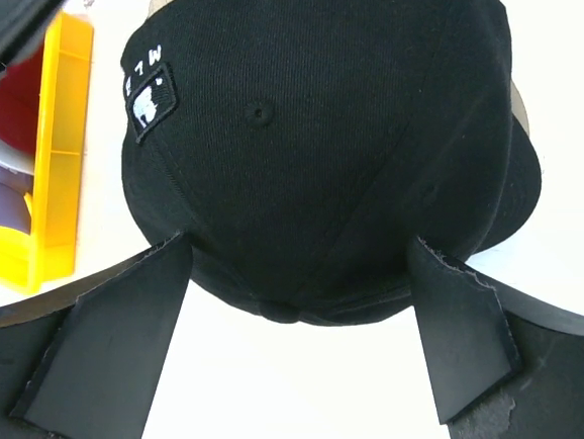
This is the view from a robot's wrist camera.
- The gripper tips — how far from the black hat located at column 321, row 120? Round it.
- Straight-line range from the fingertips to the black hat located at column 321, row 120: 5 cm.
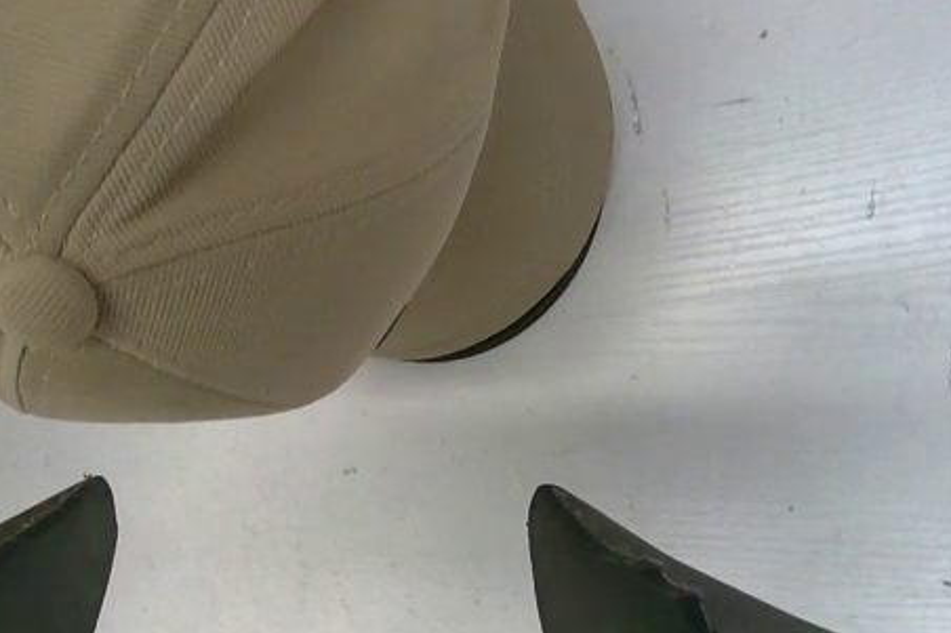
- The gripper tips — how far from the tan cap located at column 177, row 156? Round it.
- Straight-line range from the fingertips to the tan cap located at column 177, row 156: 6 cm.
